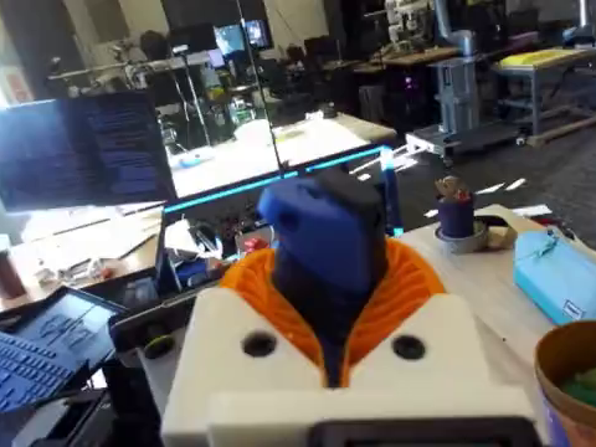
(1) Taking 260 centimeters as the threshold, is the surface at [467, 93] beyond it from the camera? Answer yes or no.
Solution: yes
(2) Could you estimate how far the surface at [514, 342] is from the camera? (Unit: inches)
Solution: 25.3 inches
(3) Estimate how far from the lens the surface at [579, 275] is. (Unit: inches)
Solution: 24.3 inches
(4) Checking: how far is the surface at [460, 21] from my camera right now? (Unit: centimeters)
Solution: 468.1 centimeters
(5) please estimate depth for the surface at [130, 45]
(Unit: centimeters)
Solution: 573.6 centimeters
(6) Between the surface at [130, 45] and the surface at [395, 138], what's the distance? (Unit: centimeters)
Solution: 443.7 centimeters
